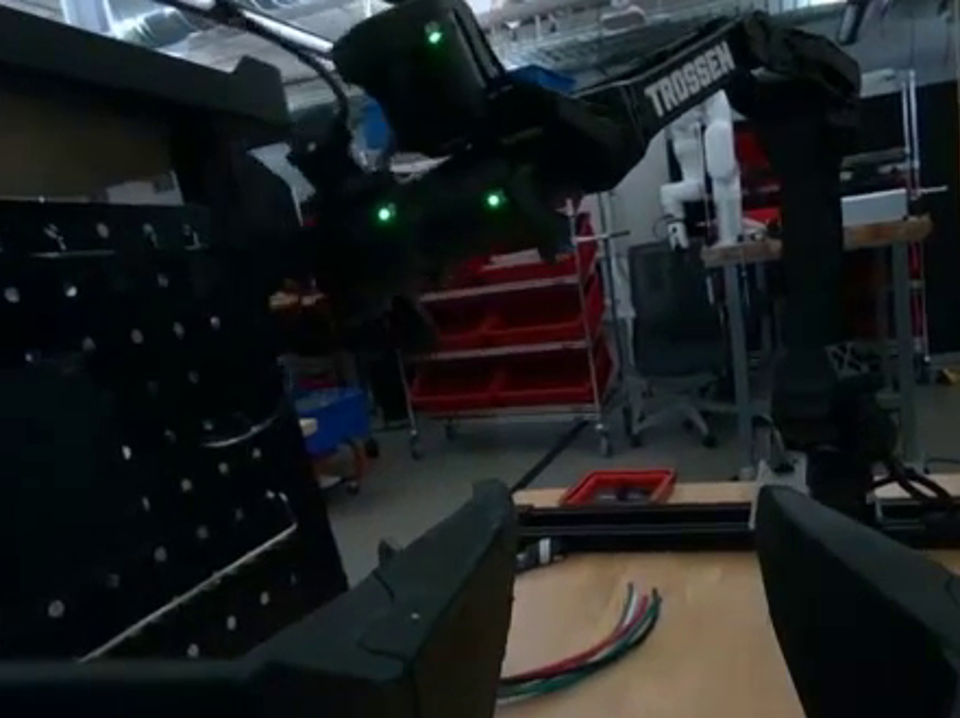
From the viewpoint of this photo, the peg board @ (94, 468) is 25.7 centimetres away.
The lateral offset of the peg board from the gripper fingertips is 19.0 centimetres to the left.
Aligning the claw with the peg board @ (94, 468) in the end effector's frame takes 19.0 centimetres to the left and 5.7 centimetres down.
